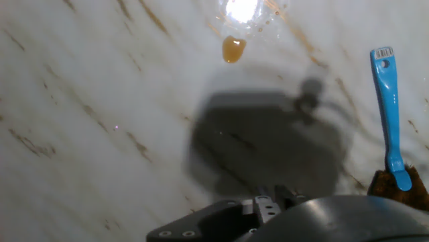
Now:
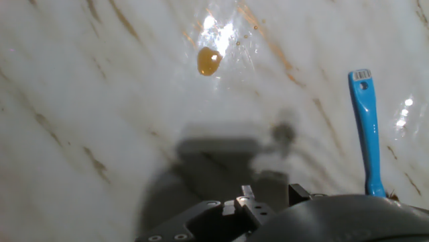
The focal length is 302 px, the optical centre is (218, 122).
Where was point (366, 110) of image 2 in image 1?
[388, 87]
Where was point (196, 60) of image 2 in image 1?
[221, 49]
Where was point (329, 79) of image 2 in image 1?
[351, 59]
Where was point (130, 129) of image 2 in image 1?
[165, 115]
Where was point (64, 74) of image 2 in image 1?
[104, 69]
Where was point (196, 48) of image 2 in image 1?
[220, 38]
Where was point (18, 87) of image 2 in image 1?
[66, 82]
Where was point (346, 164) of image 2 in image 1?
[367, 138]
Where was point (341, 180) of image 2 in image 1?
[362, 153]
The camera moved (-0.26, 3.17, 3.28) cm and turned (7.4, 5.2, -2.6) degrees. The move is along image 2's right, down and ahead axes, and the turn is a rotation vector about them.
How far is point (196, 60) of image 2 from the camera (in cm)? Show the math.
Match in image 1: (221, 49)
Lens distortion: small
Corrected for the turn = (221, 49) rotated by (-7.4, -5.2, 2.6) degrees = (196, 89)
Disparity in y = 89 − 60 = 29 px
Pixels from centre = 89 − 122 = -33 px
Depth = (focal length × move down − pixels from centre × move ahead) / disparity = (302 × 3.17 − (-33) × 3.28) / 29 = (957.34 − (-108.24)) / 29 = 1065.58 / 29 = 36.7 cm
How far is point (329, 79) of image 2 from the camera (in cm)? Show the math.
Match in image 1: (351, 59)
Lens distortion: small
Corrected for the turn = (351, 59) rotated by (-7.4, -5.2, 2.6) degrees = (319, 105)
Disparity in y = 105 − 79 = 26 px
Pixels from centre = 105 − 122 = -17 px
Depth = (focal length × move down − pixels from centre × move ahead) / disparity = (302 × 3.17 − (-17) × 3.28) / 26 = (957.34 − (-55.76)) / 26 = 1013.1 / 26 = 39.0 cm
